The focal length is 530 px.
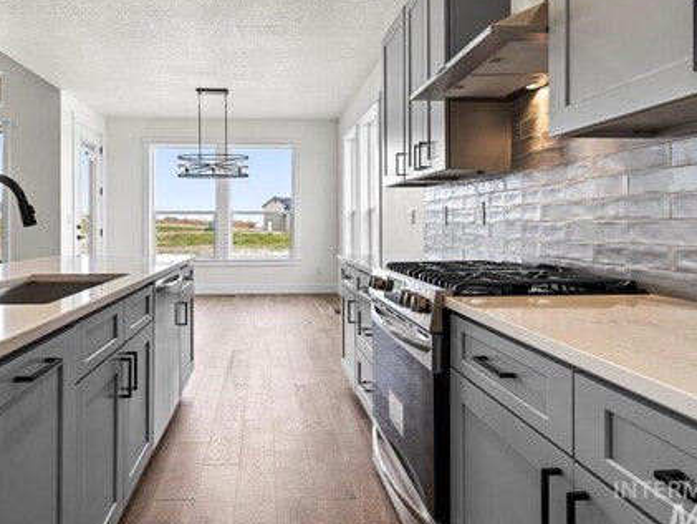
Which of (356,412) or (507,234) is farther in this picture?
(356,412)

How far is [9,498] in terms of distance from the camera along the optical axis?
1.01 m

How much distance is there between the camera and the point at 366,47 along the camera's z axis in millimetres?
4666

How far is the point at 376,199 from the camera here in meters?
5.62

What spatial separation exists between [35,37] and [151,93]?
2.01 meters

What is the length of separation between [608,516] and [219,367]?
339 cm

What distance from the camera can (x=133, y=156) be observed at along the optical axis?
7587mm

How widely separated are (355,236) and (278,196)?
65.3 inches

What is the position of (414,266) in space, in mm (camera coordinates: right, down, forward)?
(259, 12, 2209)

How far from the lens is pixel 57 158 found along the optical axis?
5.65 m

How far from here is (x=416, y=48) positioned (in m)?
2.53

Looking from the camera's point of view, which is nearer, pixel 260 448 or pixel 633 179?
pixel 633 179

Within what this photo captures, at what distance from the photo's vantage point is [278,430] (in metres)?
2.87

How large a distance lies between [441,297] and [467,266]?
2.20 ft

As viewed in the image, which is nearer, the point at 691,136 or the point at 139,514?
the point at 691,136

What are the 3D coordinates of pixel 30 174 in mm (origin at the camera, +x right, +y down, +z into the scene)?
(-3590, -979, 5601)

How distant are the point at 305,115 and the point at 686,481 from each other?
7.31 m

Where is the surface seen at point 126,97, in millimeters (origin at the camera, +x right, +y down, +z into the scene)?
(-2772, -2058, 6269)

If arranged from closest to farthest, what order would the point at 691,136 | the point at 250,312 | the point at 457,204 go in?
the point at 691,136, the point at 457,204, the point at 250,312

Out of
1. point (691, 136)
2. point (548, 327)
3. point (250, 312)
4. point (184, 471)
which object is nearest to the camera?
point (548, 327)

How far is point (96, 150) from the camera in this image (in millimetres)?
7124

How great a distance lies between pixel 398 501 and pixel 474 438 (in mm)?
710

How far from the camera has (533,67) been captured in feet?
6.22
